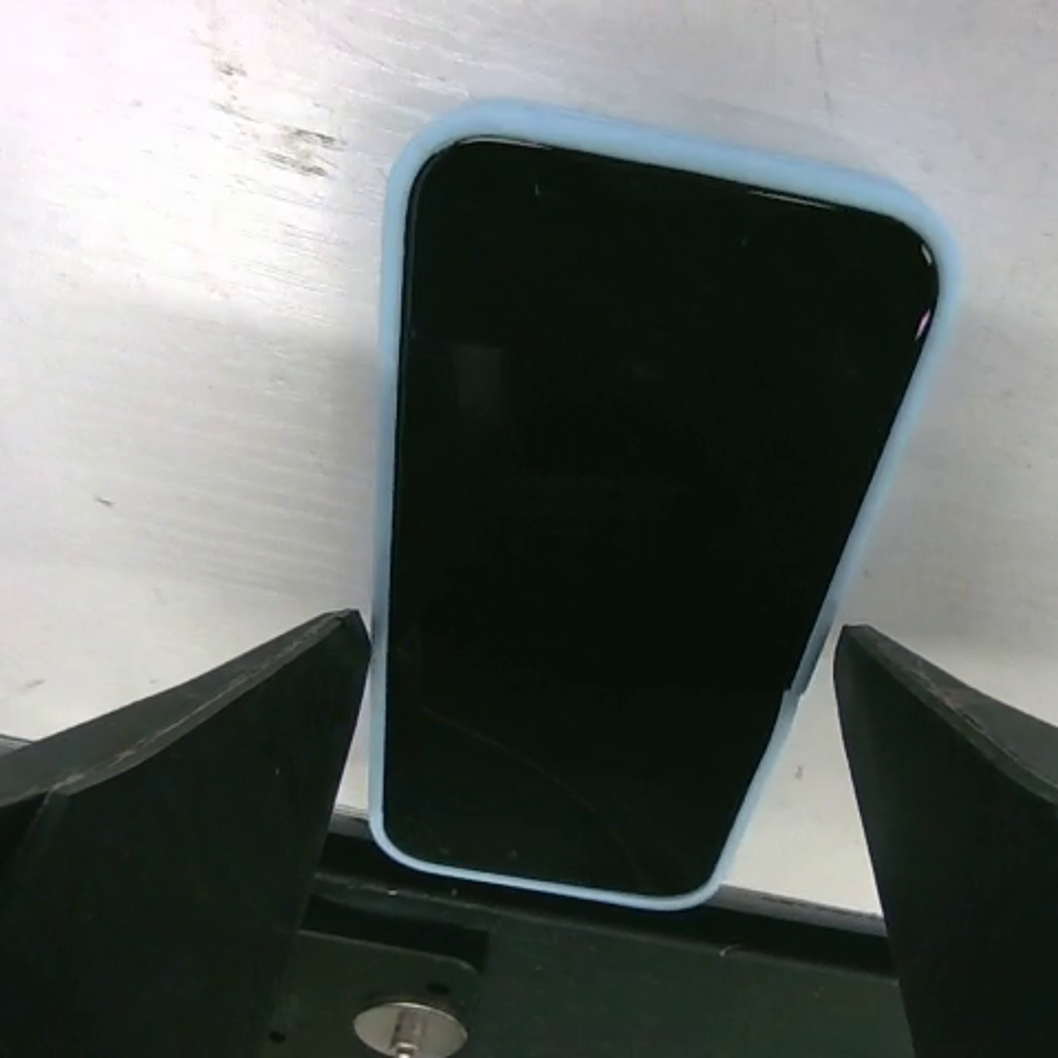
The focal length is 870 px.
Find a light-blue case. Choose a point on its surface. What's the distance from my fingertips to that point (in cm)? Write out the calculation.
Where the fingertips would meet: pixel (596, 638), depth ≈ 14.9 cm
Light-blue case: pixel (525, 122), depth ≈ 11.1 cm
Ahead = object depth - fingertip depth = 11.1 - 14.9 = -3.8 cm
Right of the fingertips ≈ -0.8 cm
Down from the fingertips ≈ -7.1 cm
Total distance = √(ahead² + right² + down²) = √((-3.8)² + (-0.8)² + (-7.1)²) = 8.1 cm
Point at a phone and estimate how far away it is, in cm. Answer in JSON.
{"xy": [657, 340], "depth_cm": 12.3}
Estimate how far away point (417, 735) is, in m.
0.166
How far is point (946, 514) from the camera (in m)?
0.143
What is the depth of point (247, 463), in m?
0.144
